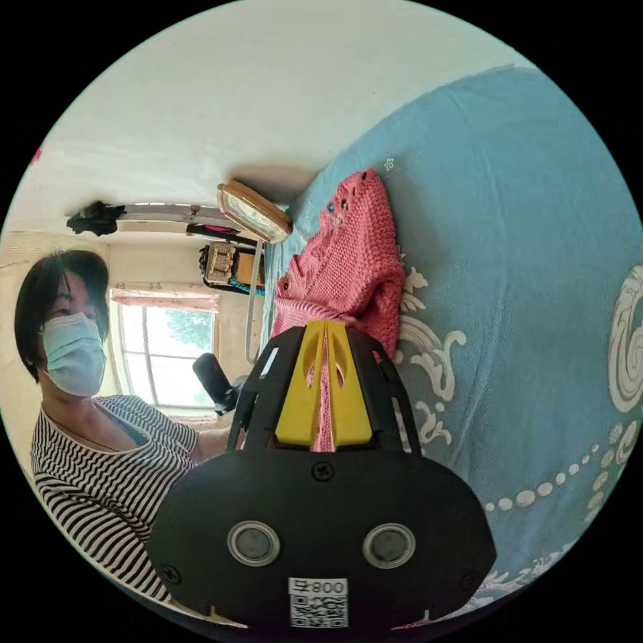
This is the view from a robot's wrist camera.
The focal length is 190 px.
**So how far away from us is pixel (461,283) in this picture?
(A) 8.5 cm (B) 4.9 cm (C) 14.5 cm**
C

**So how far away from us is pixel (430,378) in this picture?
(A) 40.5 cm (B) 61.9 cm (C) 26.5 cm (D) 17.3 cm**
D

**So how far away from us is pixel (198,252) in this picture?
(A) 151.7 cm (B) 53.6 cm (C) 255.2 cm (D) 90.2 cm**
C

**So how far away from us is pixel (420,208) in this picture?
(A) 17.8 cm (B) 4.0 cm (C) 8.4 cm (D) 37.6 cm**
A

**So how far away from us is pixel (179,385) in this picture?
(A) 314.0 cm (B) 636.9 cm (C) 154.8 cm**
A

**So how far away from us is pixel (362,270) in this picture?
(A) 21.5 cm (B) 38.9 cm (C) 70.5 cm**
A

